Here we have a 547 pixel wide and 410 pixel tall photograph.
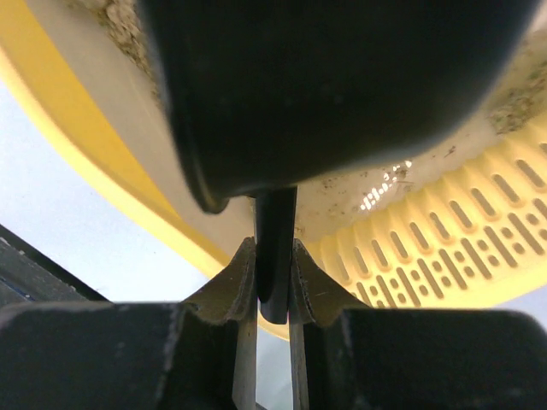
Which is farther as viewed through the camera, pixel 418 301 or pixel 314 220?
pixel 314 220

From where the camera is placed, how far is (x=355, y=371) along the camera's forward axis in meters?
0.033

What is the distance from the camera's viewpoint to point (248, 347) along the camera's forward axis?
80mm

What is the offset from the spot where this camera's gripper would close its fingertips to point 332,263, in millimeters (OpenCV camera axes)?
(35, 18, 55)

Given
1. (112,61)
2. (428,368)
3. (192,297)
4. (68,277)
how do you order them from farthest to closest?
(68,277), (112,61), (192,297), (428,368)

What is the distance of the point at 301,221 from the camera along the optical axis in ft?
0.939

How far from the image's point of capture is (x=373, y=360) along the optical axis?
0.031 m

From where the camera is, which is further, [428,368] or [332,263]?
[332,263]

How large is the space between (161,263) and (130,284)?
0.058 metres

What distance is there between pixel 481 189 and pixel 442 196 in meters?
0.019

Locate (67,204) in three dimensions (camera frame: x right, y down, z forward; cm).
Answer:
(-22.0, -0.3, 34.8)

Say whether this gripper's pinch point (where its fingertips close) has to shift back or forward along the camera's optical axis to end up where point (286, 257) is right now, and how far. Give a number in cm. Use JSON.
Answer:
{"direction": "back", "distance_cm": 3.3}

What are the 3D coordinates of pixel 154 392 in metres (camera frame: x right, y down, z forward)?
(-0.011, 0.017, 0.031)

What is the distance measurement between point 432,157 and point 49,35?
0.267 metres

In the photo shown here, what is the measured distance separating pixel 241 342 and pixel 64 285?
415 millimetres

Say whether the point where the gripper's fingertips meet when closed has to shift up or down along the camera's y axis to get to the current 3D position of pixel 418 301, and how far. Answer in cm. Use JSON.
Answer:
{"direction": "down", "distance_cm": 3.7}

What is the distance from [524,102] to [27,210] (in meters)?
0.471

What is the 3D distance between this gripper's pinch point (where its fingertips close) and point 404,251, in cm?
8.4

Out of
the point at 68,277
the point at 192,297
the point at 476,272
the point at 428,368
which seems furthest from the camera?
the point at 68,277

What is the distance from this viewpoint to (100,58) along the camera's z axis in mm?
237

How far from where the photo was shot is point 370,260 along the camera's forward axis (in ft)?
0.642

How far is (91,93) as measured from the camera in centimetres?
21.8

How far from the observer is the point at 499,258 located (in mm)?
172

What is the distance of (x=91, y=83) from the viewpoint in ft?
0.729

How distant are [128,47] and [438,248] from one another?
25.5cm

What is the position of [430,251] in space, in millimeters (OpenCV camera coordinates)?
(85, 25, 184)

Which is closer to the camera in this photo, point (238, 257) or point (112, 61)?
point (238, 257)
